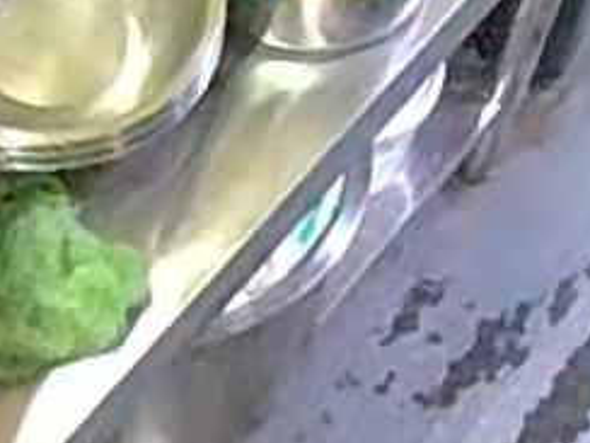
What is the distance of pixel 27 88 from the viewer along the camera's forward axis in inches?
30.70

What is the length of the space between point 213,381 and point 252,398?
0.168ft

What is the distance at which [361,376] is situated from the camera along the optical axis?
5.020 ft

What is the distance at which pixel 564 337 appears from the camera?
5.149ft

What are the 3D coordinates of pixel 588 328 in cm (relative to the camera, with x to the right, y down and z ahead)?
(30.6, 11.0, 157.5)

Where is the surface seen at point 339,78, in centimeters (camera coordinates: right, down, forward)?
(2.5, -8.0, 84.0)

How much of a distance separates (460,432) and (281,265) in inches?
20.42

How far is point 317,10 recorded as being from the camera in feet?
2.59

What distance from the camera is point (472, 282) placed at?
1.59 meters

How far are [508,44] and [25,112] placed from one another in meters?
0.72

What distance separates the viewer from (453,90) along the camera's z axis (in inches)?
57.75

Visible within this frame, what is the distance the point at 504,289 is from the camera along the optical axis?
1.59 m

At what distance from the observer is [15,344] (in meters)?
0.67

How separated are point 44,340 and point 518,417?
932 millimetres

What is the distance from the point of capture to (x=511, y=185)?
1.65m

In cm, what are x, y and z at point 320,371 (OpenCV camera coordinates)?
(2.5, 15.1, 153.1)
